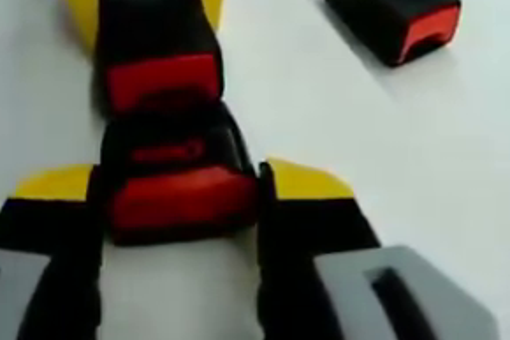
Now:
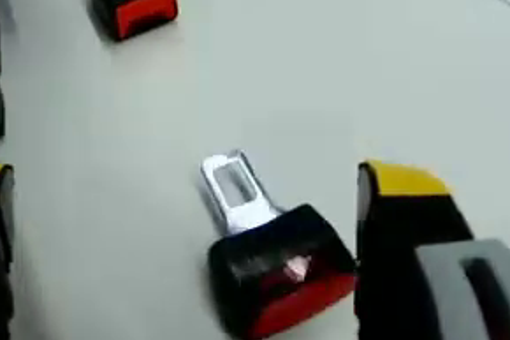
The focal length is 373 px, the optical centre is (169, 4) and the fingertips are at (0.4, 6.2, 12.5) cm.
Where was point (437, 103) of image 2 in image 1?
out of view
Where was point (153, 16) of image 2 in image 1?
[432, 38]
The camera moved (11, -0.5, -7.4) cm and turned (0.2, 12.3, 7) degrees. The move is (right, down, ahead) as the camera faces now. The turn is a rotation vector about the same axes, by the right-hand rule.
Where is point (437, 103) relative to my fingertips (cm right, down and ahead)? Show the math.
In image 1: out of view, so can't triangulate
Depth by eye: about 17.7 cm
Right of the camera: about 16.2 cm
Down from the camera: about 6.0 cm
Offset = (right, down, depth) - fingertips = (16.2, 6.0, 17.7) - (0.4, 6.2, 12.5) = (15.8, -0.2, 5.2) cm
Between the fingers? no
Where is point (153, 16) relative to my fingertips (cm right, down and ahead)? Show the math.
In image 1: (432, 38)
Lens distortion: too large to triangulate
Depth by eye: about 25.4 cm
Right of the camera = (x - centre x) * depth / focal length = (153 - 169) * 25.4 / 373 = -1.1 cm
Down from the camera = (y - centre y) * depth / focal length = (16 - 4) * 25.4 / 373 = 0.8 cm
Offset = (right, down, depth) - fingertips = (-1.1, 0.8, 25.4) - (0.4, 6.2, 12.5) = (-1.5, -5.4, 12.9) cm
Between the fingers? no
